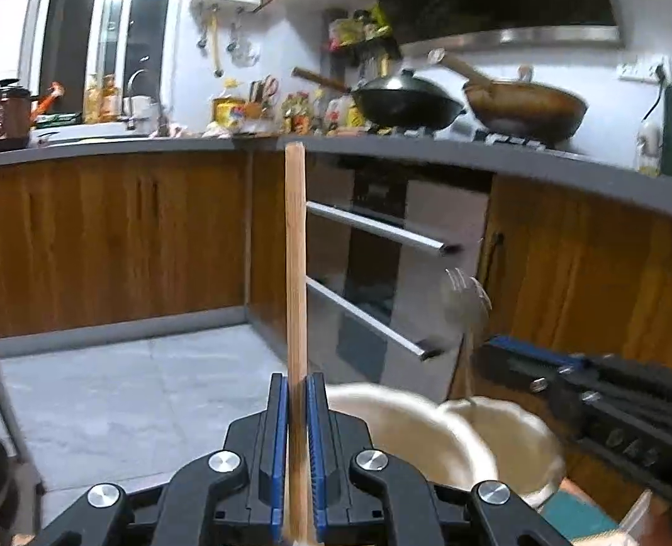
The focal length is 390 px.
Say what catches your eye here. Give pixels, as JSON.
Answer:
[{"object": "spoon", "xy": [465, 302]}, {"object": "upright wooden stick", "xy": [297, 271]}]

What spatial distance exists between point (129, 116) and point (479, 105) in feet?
4.916

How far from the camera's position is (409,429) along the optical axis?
0.441 ft

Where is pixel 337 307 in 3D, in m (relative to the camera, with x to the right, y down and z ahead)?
(0.005, 0.093, 1.042)

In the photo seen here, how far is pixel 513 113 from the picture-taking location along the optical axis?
0.737 metres

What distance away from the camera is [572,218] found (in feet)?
1.597

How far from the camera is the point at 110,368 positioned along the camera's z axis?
1193 mm

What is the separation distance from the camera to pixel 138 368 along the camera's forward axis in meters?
1.226

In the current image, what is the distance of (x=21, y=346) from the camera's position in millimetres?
1111

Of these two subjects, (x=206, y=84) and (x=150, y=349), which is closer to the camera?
(x=150, y=349)

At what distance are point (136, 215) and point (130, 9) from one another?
4.154 ft

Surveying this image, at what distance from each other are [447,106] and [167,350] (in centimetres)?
130.4

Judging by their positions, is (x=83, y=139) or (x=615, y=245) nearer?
(x=615, y=245)

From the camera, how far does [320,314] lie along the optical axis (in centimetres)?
111.7

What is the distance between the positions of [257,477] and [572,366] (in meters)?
0.147

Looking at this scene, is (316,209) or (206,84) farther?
(206,84)

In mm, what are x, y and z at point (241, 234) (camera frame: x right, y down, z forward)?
(-375, -156, 1523)

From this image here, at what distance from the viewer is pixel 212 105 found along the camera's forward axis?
1.755 m
